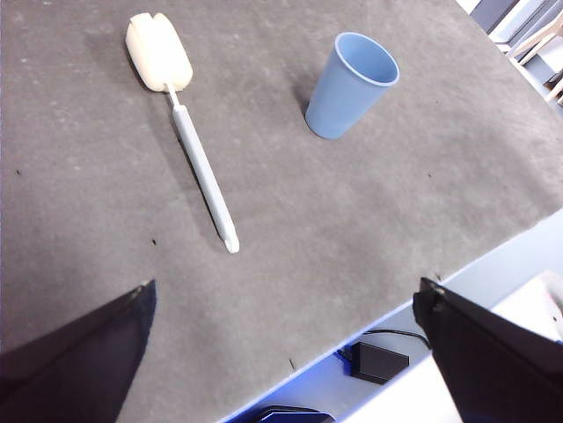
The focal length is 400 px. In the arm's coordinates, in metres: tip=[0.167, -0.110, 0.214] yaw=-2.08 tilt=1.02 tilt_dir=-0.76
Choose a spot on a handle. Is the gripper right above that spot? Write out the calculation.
Handle: pixel (188, 136)
Spot straight below the gripper: (179, 406)
Error right in the image ≈ -0.032 m, ignoring height (the point only appears right of the landing spot because of the viewpoint)
Error up in the image ≈ 0.244 m
Image right, in the arm's axes = (cos(yaw), sin(yaw)) = (cos(-2.08), sin(-2.08)) = (-0.487, -0.873)
Image up, in the arm's axes = (-sin(yaw), cos(yaw)) = (0.873, -0.487)
Move = error right × image right + error up × image up = -0.032 × (-0.487, -0.873) + 0.244 × (0.873, -0.487) = (0.229, -0.091) m
Goal = tip + move = (0.167, -0.110) + (0.229, -0.091) = (0.396, -0.201) m
Distance to move = √(0.229² + (-0.091)²) = 0.246 m
Lined up (within 0.02 m)? 0.246 ≥ 0.02, so no
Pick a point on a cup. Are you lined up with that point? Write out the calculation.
Cup: pixel (366, 62)
Spot straight below the gripper: (179, 406)
Error right in the image ≈ 0.157 m
Error up in the image ≈ 0.386 m
Image right, in the arm's axes = (cos(yaw), sin(yaw)) = (cos(-2.08), sin(-2.08)) = (-0.487, -0.873)
Image up, in the arm's axes = (-sin(yaw), cos(yaw)) = (0.873, -0.487)
Move = error right × image right + error up × image up = 0.157 × (-0.487, -0.873) + 0.386 × (0.873, -0.487) = (0.261, -0.325) m
Goal = tip + move = (0.167, -0.110) + (0.261, -0.325) = (0.428, -0.435) m
Distance to move = √(0.261² + (-0.325)²) = 0.417 m
Lined up (within 0.02 m)? 0.417 ≥ 0.02, so no
